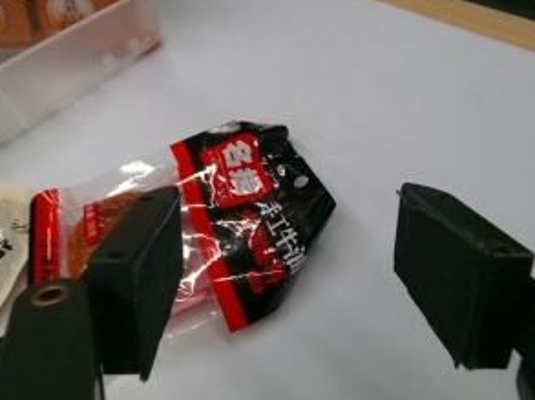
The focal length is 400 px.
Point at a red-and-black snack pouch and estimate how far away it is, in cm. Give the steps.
Pixel: (258, 200)
Opposite edges: (199, 238), (328, 191)
Size in the image = sqrt((328 - 199)^2 + (238 - 191)^2) = 137 px
Actual size ≈ 6.6 cm
Distance = focal length * actual size / size in the image = 400 * 6.6 / 137 = 19.3 cm
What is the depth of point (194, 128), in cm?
26.6
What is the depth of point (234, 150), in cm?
22.0
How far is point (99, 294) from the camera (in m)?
0.069
